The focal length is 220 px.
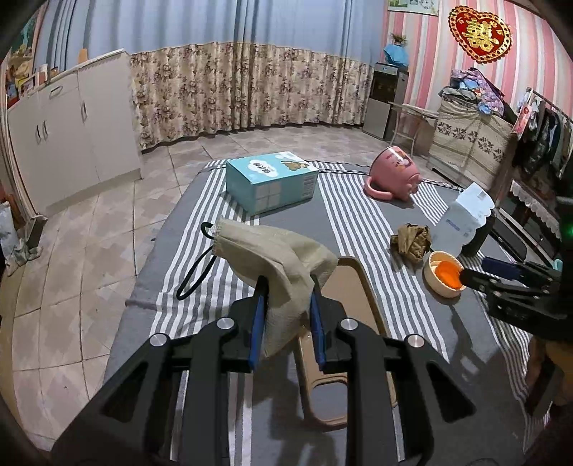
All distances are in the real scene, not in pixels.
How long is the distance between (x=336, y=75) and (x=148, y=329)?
289.2 cm

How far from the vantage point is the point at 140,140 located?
1551 millimetres

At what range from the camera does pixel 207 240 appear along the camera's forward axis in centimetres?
22.6

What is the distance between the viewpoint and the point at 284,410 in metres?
0.11

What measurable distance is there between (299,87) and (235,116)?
80.5 centimetres

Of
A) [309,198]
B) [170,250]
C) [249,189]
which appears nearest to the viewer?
[170,250]

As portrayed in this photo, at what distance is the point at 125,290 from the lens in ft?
2.18

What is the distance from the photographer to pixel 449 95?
4.614 ft

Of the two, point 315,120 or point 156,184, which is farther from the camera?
point 315,120

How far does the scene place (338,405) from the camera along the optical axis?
114 millimetres

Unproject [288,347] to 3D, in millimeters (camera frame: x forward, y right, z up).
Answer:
(147, 1, -89)

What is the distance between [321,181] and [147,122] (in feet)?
6.28

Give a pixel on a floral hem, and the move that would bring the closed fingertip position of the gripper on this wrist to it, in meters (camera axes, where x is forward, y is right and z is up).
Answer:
[236, 86], offset (1.639, -0.480, 1.390)

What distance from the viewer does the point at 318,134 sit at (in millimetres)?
2289

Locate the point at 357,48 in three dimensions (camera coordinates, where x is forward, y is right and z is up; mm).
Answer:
(1987, 888, 2244)

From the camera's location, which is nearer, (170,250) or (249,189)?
(170,250)

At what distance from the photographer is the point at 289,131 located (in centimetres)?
224.7

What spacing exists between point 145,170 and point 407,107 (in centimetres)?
268.7
